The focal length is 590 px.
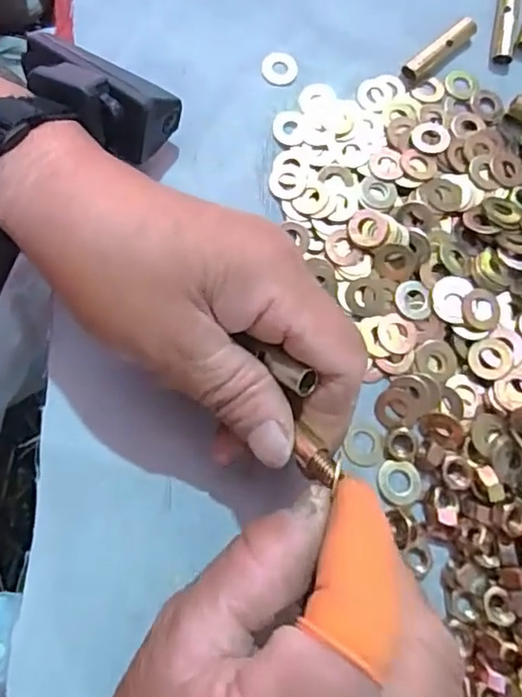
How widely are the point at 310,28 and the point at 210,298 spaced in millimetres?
167

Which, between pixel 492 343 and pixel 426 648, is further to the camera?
pixel 492 343

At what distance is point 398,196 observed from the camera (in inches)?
10.20

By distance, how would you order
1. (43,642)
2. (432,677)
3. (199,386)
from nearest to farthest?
(432,677), (199,386), (43,642)

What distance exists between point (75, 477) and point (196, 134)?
0.509 feet

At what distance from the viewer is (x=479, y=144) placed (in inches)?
10.55

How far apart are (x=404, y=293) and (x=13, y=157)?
0.550 ft

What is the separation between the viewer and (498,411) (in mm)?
253

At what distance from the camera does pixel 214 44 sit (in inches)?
10.23

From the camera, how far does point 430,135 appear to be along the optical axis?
0.264 metres

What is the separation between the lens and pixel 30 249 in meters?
0.192

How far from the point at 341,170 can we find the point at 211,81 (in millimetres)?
76

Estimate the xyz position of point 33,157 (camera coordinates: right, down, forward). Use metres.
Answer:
(-0.078, -0.066, 0.187)

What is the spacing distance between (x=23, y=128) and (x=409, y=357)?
17.9 cm

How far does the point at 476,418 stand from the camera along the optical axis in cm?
25.9

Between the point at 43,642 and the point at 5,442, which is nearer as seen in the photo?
the point at 43,642

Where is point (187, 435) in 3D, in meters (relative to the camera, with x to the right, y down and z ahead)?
(-0.031, 0.030, 0.254)

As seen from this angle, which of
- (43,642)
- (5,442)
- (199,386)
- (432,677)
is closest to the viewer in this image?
(432,677)

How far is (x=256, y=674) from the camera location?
163mm

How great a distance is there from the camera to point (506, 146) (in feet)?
0.891

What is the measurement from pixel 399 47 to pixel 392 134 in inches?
1.93

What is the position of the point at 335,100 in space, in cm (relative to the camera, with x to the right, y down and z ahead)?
(3.6, -12.2, 26.9)

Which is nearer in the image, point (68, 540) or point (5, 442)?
point (68, 540)
